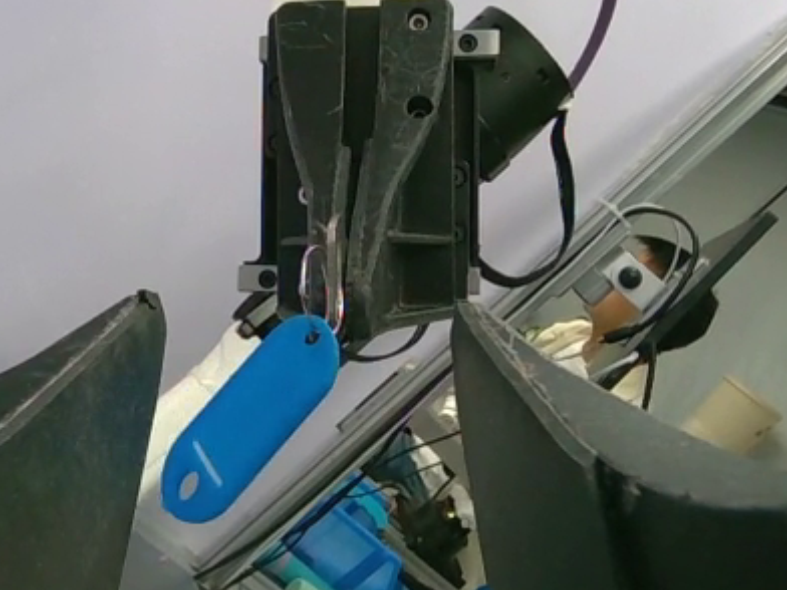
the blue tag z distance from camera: 0.15 m
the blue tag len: 0.05 m
